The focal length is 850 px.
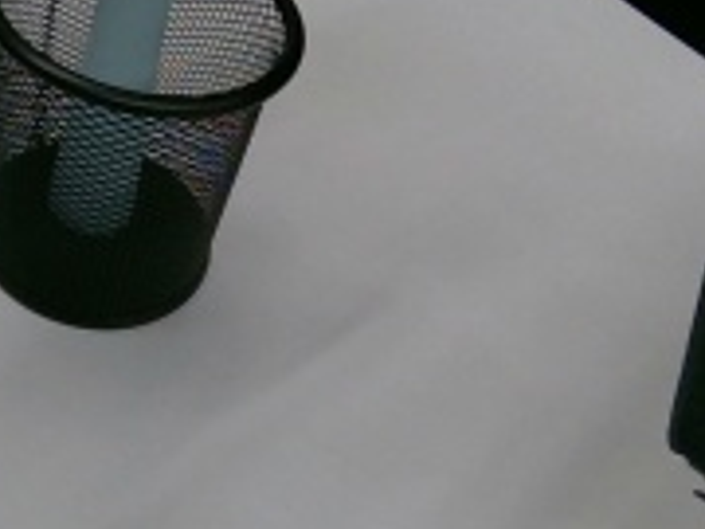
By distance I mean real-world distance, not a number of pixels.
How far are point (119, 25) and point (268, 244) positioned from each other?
0.115 m

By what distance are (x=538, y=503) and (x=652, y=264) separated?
147mm

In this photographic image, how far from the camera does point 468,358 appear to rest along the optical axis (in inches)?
12.79

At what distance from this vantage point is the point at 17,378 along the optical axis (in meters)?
0.250

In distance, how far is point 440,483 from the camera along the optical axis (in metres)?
0.285

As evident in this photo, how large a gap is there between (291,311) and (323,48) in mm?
164

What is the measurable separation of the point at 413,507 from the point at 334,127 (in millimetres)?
176

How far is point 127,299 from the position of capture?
268mm

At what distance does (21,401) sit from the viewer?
0.805 ft

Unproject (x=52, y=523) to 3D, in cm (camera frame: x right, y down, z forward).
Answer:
(-8.4, 7.3, 22.6)

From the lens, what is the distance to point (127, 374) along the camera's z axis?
0.265 meters

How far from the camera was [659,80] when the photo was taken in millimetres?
509

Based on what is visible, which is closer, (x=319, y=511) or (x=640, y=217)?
(x=319, y=511)

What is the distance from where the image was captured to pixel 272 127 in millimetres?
367

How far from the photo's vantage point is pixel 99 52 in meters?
0.238

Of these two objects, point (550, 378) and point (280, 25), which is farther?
point (550, 378)

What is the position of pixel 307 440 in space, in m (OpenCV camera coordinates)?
(-0.015, 0.057, 0.276)

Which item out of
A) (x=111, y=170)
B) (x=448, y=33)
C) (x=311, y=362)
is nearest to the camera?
(x=111, y=170)

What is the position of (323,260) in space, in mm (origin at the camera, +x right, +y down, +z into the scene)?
(-12, -1, 328)

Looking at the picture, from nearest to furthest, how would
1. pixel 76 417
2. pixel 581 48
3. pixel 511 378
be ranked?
1. pixel 76 417
2. pixel 511 378
3. pixel 581 48

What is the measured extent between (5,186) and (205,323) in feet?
0.276

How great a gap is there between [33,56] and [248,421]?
0.133 m

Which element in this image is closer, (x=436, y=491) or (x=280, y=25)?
(x=280, y=25)
